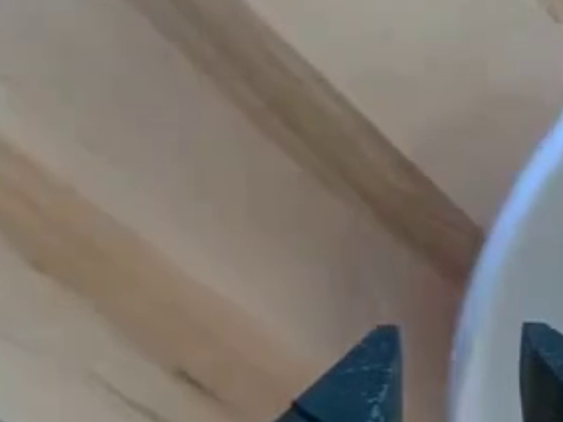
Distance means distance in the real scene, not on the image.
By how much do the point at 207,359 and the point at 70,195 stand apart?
4.2 centimetres

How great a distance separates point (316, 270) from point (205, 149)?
32 mm

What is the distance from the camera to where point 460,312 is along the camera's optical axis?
129 millimetres

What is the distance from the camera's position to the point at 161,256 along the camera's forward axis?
0.425 feet

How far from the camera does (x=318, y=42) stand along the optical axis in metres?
0.115

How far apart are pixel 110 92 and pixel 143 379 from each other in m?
0.059

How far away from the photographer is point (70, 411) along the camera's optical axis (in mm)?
142

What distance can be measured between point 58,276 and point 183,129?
3.8 cm

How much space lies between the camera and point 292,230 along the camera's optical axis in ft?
0.420

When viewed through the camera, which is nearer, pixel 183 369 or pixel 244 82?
pixel 244 82

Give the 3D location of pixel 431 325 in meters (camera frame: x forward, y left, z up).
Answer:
(0.136, -0.033, -0.025)

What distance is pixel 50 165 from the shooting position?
12.3cm

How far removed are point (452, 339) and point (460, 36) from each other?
64 mm

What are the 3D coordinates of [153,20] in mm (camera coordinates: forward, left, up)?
(114, 20, 31)

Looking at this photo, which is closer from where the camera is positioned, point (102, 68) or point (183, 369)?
point (102, 68)

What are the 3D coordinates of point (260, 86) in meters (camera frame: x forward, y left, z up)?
(0.118, 0.003, 0.022)

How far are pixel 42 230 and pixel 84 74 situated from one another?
0.100 ft

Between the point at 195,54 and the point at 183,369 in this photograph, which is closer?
the point at 195,54

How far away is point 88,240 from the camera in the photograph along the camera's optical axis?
0.421 ft

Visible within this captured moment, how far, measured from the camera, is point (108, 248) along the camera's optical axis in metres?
0.129

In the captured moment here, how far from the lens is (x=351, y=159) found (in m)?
0.123
